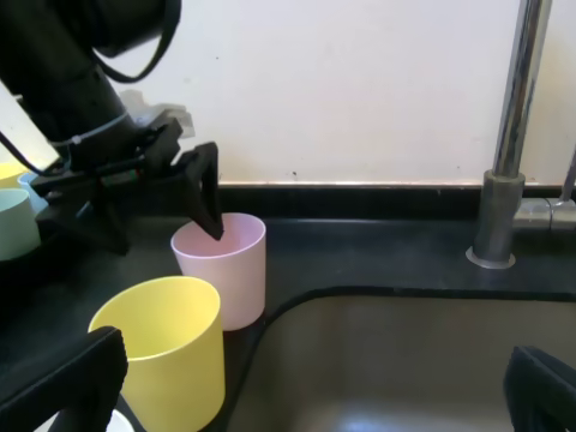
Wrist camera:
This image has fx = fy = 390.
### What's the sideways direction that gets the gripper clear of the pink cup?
right

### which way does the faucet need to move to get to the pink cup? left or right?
left

